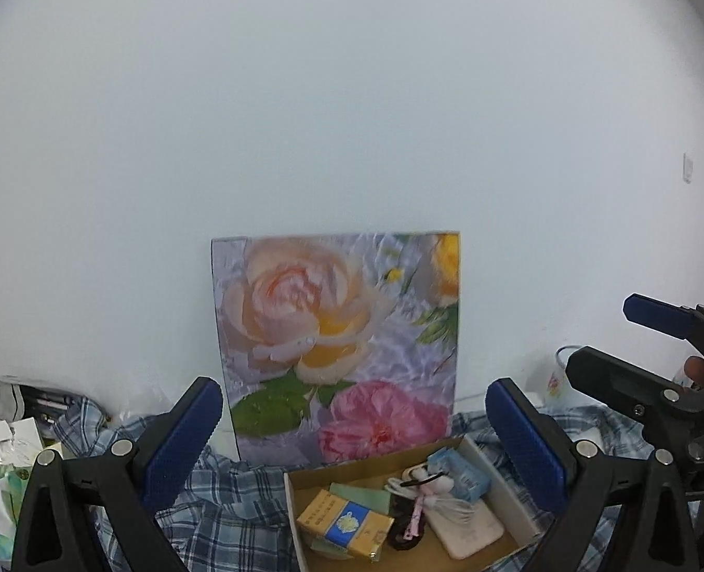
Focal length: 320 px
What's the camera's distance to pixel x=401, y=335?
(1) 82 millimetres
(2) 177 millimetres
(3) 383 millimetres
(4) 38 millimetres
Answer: (3)
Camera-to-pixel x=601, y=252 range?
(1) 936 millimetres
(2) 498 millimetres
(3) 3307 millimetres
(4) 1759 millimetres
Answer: (2)
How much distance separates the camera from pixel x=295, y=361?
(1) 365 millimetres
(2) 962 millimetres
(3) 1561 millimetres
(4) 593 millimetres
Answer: (1)
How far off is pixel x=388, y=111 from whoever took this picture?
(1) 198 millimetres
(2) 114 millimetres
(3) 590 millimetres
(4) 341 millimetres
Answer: (4)
